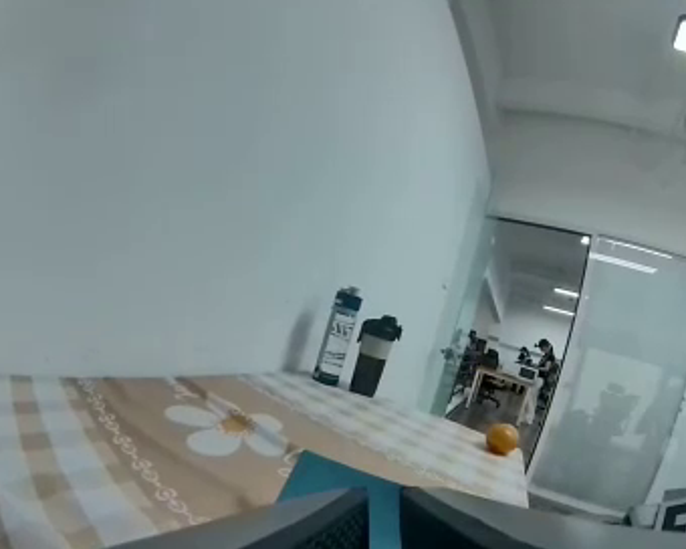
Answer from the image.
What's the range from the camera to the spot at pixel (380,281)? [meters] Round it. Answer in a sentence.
Seen from the camera, the spot at pixel (380,281) lies at a depth of 1.12 m.
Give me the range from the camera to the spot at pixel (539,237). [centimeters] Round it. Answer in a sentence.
The estimated depth of the spot at pixel (539,237) from the camera is 283 cm.
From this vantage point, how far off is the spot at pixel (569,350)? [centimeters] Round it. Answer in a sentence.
From the lens, the spot at pixel (569,350) is about 227 cm away.
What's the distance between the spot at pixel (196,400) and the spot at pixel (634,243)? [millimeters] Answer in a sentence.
The real-world distance between the spot at pixel (196,400) and the spot at pixel (634,243) is approximately 3381 mm.
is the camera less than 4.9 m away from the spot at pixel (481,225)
Yep
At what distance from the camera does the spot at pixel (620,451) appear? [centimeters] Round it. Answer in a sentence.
The distance from the camera to the spot at pixel (620,451) is 182 cm.
